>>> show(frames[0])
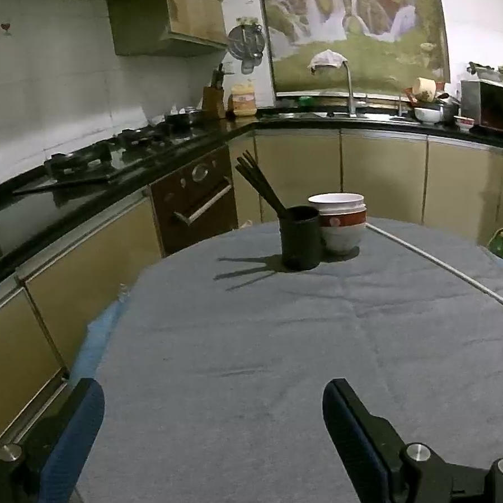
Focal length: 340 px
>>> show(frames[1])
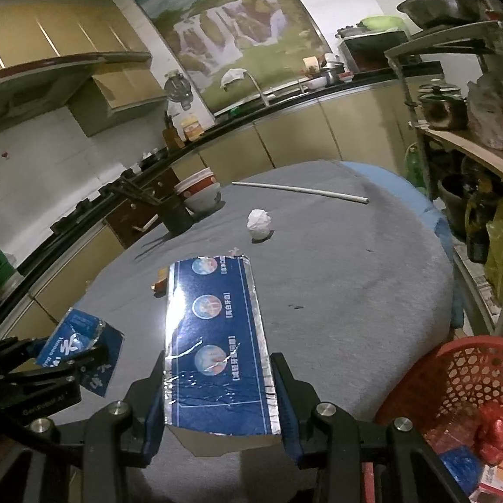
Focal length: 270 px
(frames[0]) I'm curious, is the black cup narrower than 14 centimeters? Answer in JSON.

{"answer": true}

